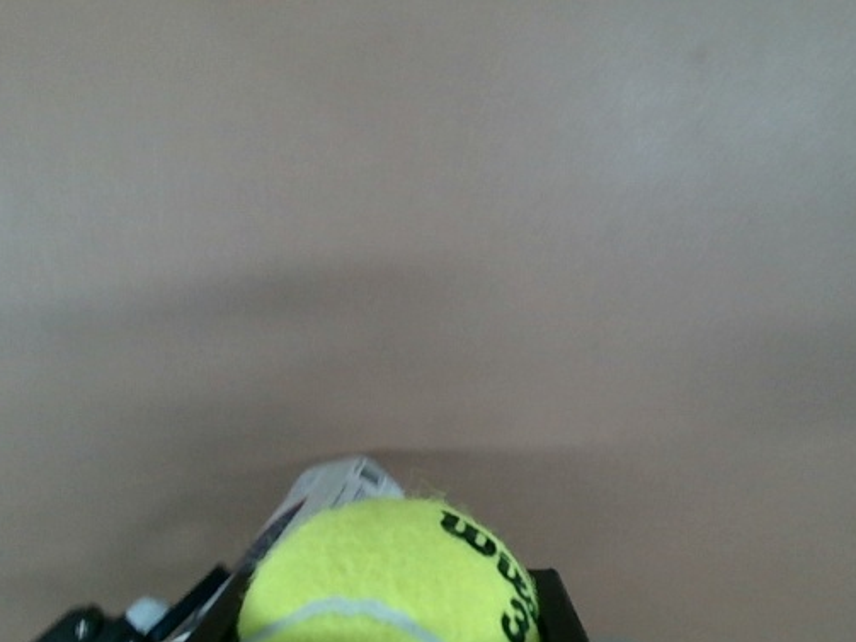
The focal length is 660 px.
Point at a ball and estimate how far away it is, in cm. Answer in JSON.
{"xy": [388, 634], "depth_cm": 11.9}
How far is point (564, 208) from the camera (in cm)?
37.9
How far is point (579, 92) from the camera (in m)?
0.365
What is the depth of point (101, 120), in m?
0.384
